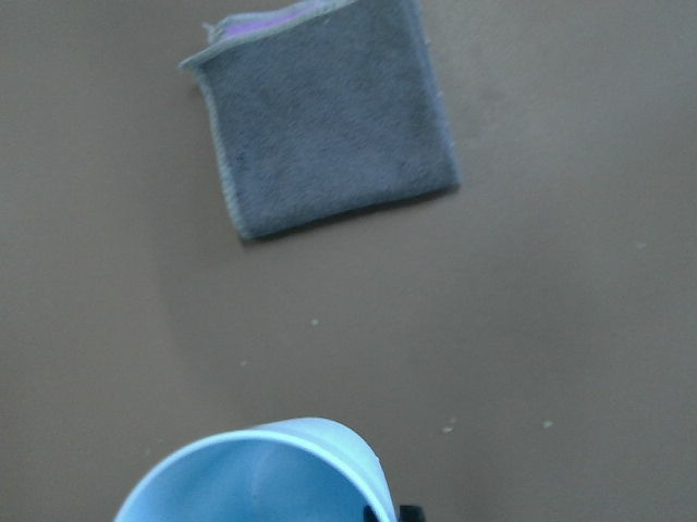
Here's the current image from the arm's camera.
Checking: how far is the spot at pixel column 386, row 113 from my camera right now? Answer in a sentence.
From the lens, the spot at pixel column 386, row 113 is about 26.6 cm away.
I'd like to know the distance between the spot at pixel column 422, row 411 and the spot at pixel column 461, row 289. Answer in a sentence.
Between the spot at pixel column 422, row 411 and the spot at pixel column 461, row 289, the distance is 6.4 cm.
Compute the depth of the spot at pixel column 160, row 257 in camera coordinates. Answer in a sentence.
Seen from the camera, the spot at pixel column 160, row 257 lies at a depth of 28.8 cm.
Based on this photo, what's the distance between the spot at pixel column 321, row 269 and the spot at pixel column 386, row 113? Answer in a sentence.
Taking depth into account, the spot at pixel column 321, row 269 and the spot at pixel column 386, row 113 are 8.9 cm apart.
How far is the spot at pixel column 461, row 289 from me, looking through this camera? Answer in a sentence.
The range from the camera to the spot at pixel column 461, row 289 is 25.5 cm.
